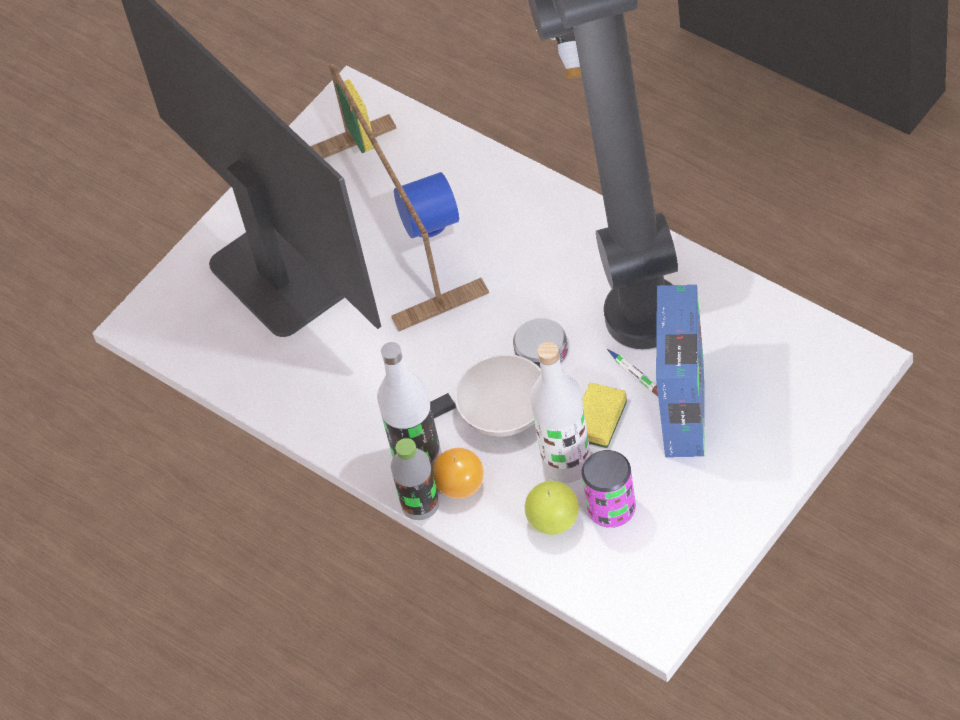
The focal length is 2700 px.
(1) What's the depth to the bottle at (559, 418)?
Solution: 13.1 feet
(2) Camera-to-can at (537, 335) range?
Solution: 14.0 feet
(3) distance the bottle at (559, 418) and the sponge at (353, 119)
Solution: 2.4 feet
